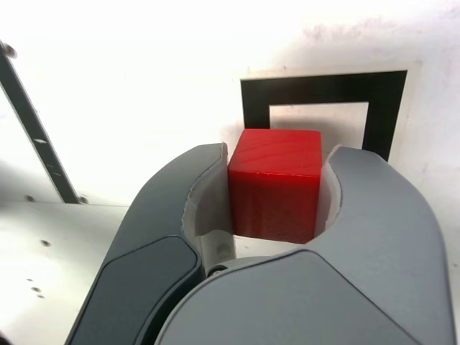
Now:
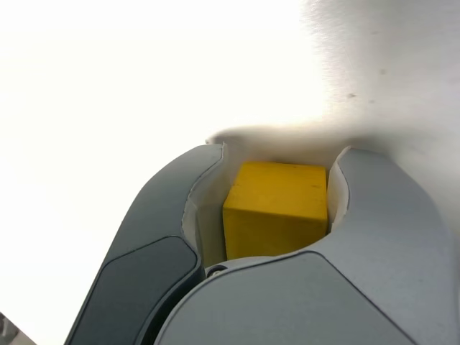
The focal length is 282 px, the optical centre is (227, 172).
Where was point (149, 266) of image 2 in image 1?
on the gripper
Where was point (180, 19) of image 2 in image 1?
out of view
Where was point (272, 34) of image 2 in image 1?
out of view
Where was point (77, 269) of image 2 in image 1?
out of view
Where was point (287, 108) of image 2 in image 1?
out of view
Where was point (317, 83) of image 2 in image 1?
out of view
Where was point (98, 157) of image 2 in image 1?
out of view
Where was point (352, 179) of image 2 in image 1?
moved
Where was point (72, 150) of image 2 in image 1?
out of view
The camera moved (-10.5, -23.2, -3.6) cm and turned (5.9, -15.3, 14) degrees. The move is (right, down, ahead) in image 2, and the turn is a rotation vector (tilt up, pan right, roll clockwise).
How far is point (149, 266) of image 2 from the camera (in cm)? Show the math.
Same point in image 1: it moves with the camera, so can't triangulate
Depth by eye ≈ 7.0 cm
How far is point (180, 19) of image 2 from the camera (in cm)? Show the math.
Same point in image 1: out of view, so can't triangulate
Depth by eye ≈ 12.1 cm
